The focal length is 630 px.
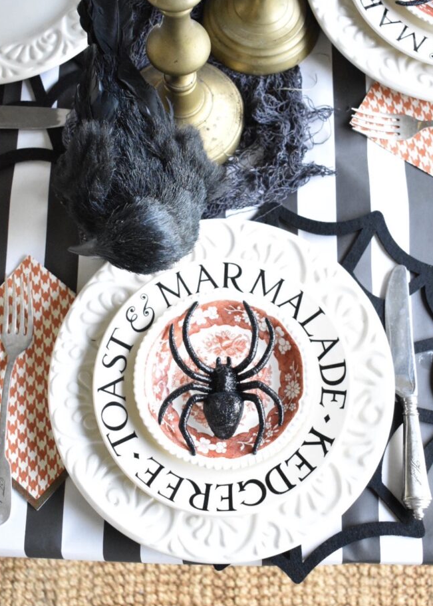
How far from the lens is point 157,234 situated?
1.96 feet

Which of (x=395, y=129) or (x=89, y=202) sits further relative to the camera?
(x=395, y=129)

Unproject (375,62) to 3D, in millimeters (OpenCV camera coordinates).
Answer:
(212, -320, 834)

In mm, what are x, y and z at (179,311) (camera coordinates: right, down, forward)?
(-45, 11, 763)

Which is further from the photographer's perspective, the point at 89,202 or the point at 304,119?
the point at 304,119

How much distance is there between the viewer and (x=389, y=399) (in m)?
0.76

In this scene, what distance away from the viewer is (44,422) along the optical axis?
813mm

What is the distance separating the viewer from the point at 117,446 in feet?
2.43

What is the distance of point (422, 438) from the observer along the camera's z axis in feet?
2.64

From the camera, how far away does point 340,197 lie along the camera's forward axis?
0.87 metres

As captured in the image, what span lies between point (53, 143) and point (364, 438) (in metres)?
0.57

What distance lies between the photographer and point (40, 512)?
803mm

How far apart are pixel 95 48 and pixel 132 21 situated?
0.25ft

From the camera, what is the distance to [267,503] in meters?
0.73

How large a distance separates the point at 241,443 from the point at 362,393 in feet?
0.53

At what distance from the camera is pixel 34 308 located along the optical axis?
84cm

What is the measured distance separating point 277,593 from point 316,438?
0.78 meters

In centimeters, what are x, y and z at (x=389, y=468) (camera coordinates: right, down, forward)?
(22, 21, 80)

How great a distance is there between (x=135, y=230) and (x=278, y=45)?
42 centimetres

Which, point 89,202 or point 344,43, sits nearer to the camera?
point 89,202

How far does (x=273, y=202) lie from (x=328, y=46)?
25cm
